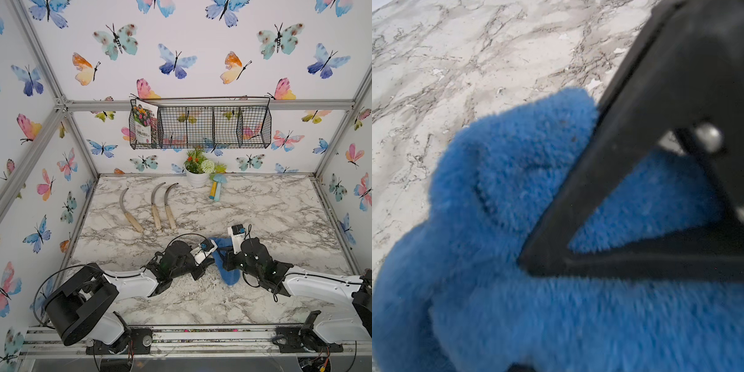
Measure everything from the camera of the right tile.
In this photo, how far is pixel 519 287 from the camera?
0.255ft

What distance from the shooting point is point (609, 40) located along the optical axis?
37.3 centimetres

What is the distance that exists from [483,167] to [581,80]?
10.86 inches

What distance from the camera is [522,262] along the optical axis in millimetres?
79

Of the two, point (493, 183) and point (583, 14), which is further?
point (583, 14)

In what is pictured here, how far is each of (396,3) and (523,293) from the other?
561mm

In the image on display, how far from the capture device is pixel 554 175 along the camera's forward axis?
0.249 ft

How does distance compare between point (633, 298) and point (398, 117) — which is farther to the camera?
point (398, 117)

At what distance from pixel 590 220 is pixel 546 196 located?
13mm

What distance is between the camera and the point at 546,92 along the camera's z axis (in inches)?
12.61

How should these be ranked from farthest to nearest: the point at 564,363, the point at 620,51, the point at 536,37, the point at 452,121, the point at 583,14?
the point at 583,14 → the point at 536,37 → the point at 620,51 → the point at 452,121 → the point at 564,363

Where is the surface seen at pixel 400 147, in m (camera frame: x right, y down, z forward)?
(-0.148, -0.034, 0.286)

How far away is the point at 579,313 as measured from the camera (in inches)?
3.02

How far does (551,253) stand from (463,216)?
0.025 m

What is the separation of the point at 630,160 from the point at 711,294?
43 millimetres

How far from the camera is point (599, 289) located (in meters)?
0.080

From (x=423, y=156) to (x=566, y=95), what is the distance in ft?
0.778

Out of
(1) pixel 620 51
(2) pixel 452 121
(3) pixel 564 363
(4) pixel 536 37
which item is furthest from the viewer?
(4) pixel 536 37

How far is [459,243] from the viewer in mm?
79

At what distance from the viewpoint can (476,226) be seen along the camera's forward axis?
0.079m

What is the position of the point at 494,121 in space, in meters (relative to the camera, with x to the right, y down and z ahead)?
(-0.017, -0.016, 0.080)

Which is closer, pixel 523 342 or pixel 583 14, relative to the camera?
pixel 523 342

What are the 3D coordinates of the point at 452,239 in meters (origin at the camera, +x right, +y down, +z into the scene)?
(-0.027, 0.013, 0.078)
